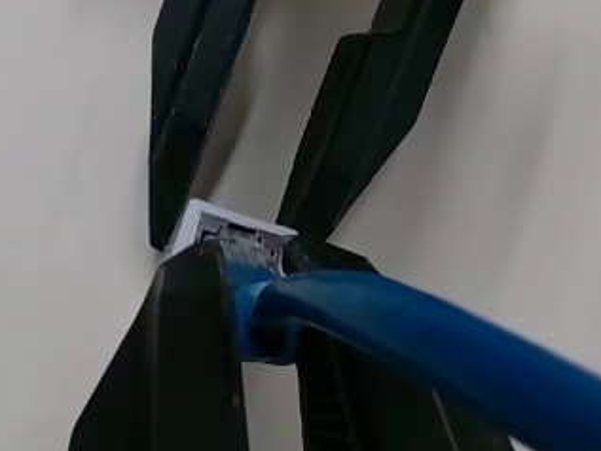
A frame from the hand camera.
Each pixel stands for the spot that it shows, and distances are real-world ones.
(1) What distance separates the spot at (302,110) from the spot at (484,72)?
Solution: 0.044m
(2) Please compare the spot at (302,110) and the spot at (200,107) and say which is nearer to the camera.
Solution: the spot at (200,107)
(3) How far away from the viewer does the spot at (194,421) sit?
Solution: 0.063m
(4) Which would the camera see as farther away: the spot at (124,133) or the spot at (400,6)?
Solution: the spot at (124,133)
